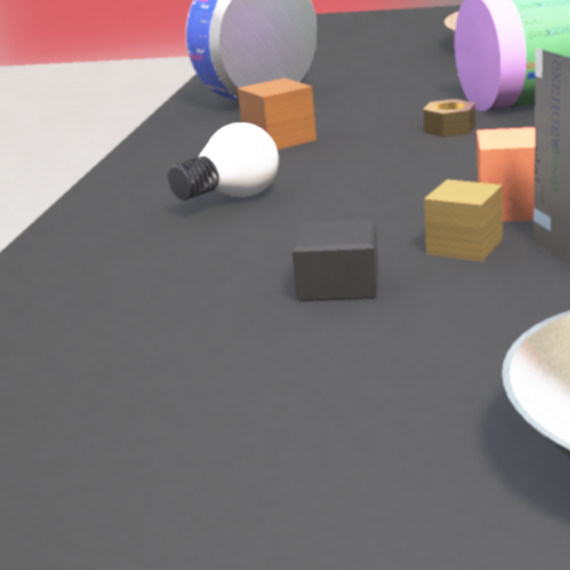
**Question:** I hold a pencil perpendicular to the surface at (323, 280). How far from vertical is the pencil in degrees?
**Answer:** 90

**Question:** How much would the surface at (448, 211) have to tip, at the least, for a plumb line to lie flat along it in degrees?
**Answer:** 0

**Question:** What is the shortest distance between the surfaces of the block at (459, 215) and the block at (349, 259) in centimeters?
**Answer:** 2.3

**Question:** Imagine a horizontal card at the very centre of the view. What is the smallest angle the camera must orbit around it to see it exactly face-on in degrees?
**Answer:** 65

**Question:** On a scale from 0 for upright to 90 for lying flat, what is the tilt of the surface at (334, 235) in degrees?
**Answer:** 90

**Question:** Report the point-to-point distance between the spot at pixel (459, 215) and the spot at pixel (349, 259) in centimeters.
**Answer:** 5.3

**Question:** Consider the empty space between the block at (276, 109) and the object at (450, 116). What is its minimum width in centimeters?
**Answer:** 6.0

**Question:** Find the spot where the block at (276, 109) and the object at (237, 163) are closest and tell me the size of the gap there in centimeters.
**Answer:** 5.2

